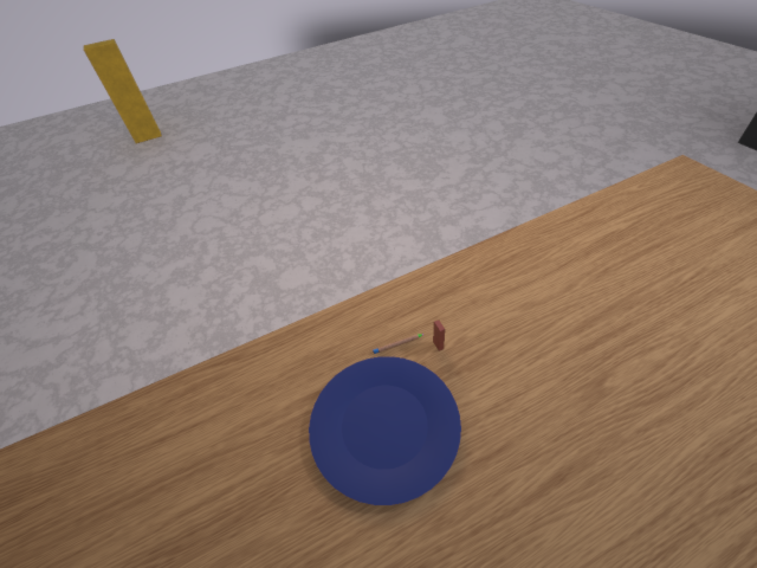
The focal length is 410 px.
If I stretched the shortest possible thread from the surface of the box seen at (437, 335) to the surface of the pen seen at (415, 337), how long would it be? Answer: 2.2 cm
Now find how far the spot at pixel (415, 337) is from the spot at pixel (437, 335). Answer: 5.2 cm
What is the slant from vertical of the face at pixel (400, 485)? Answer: 81 degrees
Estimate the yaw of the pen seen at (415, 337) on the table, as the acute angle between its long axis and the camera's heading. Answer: 75 degrees
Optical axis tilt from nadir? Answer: 42 degrees
